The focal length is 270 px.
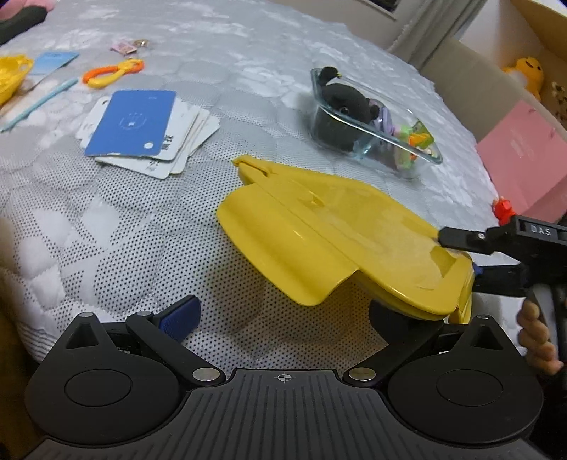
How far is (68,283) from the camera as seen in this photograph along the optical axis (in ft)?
0.40

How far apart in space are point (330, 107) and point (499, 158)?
2.120 ft

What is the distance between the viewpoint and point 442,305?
8.4 cm

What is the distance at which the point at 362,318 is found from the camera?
0.19 meters

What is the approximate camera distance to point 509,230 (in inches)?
6.00

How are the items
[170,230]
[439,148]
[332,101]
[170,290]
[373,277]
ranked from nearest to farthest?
[373,277] → [170,290] → [170,230] → [332,101] → [439,148]

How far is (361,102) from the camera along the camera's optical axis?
0.27m

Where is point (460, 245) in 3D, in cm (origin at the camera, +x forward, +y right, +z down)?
(18.7, 14.7, 0.9)

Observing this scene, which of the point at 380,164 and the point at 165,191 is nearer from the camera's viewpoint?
the point at 165,191

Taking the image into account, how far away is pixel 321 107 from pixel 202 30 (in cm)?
37.4

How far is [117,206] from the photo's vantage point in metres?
0.16

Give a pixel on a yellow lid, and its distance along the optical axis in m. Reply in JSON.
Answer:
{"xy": [319, 230], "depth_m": 0.101}

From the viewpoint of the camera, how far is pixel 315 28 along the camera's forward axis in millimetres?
730

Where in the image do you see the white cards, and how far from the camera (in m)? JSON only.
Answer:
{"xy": [184, 142], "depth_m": 0.206}

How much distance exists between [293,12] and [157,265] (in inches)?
47.18

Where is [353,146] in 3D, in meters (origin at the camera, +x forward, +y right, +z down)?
(0.291, 0.081, -0.103)

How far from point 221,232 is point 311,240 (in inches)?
4.10

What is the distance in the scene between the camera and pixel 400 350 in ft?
0.23

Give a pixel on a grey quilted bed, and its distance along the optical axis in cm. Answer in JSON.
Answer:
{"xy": [149, 219], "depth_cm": 16.8}

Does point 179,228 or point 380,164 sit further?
point 380,164
